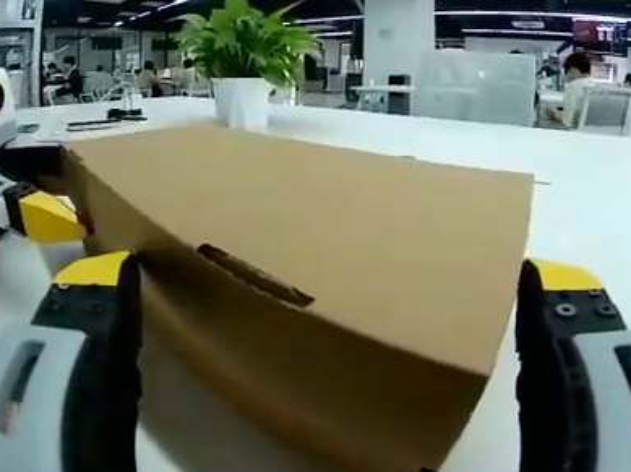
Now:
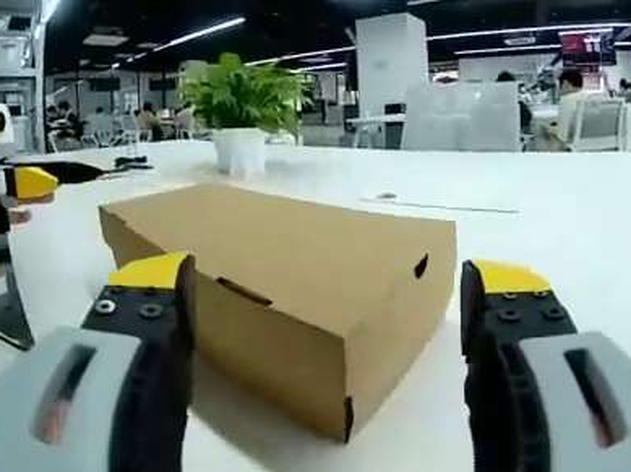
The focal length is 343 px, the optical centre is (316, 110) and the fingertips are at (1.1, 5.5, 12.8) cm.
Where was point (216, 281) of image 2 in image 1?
[197, 251]
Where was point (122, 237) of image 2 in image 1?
[99, 195]
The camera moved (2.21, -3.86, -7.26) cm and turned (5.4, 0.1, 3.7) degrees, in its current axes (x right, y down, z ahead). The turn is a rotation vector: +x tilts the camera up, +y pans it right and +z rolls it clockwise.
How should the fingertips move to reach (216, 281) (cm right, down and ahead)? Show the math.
Same point in image 1: (197, 251)
Lens distortion: too large to triangulate
Estimated depth ~ 16.1 cm
Right of the camera ~ -5.4 cm
Down from the camera ~ 9.2 cm
Offset = (right, down, depth) - fingertips = (-5.4, 9.2, 16.1) - (1.1, 5.5, 12.8) = (-6.5, 3.7, 3.3) cm
Would the fingertips close on that exact spot? no
